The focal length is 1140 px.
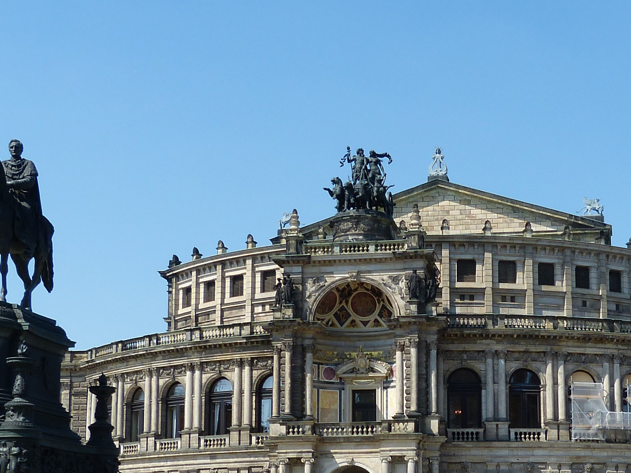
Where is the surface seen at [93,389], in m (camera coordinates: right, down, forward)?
(-5.74, 4.02, 30.34)

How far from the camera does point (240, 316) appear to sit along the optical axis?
78287mm

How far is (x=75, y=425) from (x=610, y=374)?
3409 centimetres

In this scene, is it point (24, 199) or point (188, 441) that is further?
point (188, 441)

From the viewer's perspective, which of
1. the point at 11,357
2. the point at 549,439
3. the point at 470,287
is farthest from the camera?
the point at 470,287

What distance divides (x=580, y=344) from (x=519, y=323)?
3.75m

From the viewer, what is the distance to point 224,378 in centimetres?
6745

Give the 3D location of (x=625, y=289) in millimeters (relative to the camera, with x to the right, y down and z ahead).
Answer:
(20828, 3502, 75321)

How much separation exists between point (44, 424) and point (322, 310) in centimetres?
4064

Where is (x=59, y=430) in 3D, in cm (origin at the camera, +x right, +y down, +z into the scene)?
(-547, 420, 2510)

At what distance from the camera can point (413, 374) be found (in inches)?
2393

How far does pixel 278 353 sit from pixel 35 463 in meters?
39.2

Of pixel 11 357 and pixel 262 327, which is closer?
pixel 11 357

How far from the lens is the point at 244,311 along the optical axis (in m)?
78.0

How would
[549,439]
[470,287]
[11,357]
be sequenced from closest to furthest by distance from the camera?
1. [11,357]
2. [549,439]
3. [470,287]

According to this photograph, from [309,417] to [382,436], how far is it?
4.36 metres

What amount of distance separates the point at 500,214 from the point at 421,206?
554cm

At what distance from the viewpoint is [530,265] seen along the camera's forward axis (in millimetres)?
73949

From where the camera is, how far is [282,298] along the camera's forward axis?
206 feet

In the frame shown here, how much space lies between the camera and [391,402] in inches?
2437

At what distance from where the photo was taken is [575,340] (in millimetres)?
64063

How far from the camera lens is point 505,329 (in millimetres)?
63680

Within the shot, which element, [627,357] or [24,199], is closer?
[24,199]
